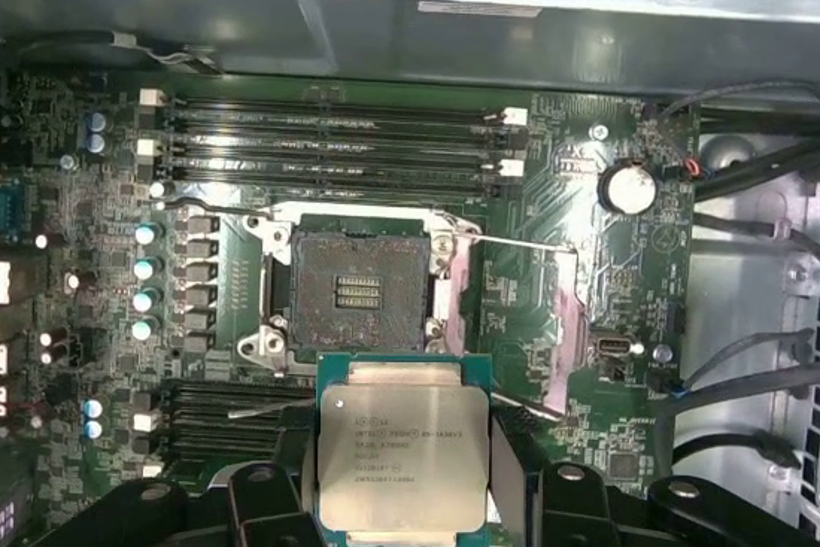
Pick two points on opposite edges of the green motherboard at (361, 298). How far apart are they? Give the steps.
Actual span ≈ 28.8 cm
Edge pixels: (35, 298), (683, 298)
Span in pixels = 683 - 35 = 648 px
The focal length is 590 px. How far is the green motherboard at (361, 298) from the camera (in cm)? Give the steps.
Depth = focal length · actual span / span in pixels = 590 · 28.8 / 648 = 26.2 cm
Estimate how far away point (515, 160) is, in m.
0.239
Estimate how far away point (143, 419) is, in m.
0.244
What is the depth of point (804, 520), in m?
0.266
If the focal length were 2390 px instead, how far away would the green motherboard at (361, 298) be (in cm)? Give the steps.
Depth = focal length · actual span / span in pixels = 2390 · 28.8 / 648 = 106.2 cm
